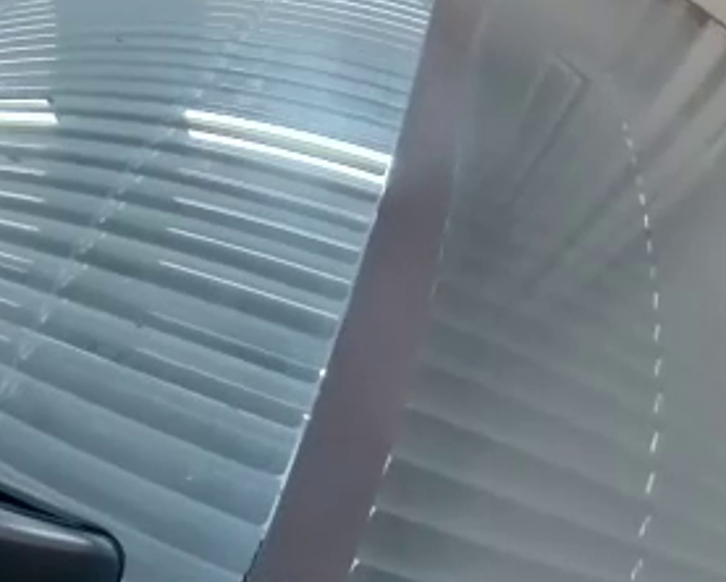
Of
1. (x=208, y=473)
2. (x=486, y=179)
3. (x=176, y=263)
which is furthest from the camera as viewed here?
(x=486, y=179)

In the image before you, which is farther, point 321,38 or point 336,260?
point 321,38

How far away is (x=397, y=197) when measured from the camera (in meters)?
0.21

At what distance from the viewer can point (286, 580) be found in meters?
0.11

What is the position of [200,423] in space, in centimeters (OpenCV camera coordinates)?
(-6.9, 5.6, 15.5)

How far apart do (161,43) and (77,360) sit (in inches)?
11.45

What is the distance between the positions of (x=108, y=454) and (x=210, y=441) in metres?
0.05

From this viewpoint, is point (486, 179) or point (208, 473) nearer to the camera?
point (208, 473)

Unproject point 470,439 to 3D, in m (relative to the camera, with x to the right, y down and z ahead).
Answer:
(0.051, 0.064, 0.174)

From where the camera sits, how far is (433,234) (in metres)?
0.20

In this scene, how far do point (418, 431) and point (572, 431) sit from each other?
0.08 meters

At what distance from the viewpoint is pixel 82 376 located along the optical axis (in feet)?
0.50

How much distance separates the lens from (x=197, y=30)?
0.32 metres

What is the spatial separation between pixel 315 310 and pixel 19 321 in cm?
15.9

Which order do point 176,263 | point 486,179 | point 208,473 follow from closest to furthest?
point 208,473 < point 176,263 < point 486,179

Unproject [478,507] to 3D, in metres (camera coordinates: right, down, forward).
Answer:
(0.055, 0.090, 0.159)

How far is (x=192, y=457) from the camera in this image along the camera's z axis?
0.480ft

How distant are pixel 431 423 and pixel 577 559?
0.323ft

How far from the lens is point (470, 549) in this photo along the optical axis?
0.491 ft

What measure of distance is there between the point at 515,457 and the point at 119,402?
7.30 inches

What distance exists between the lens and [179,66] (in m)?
0.28

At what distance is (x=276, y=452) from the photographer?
0.504 ft

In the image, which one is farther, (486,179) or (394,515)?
(486,179)
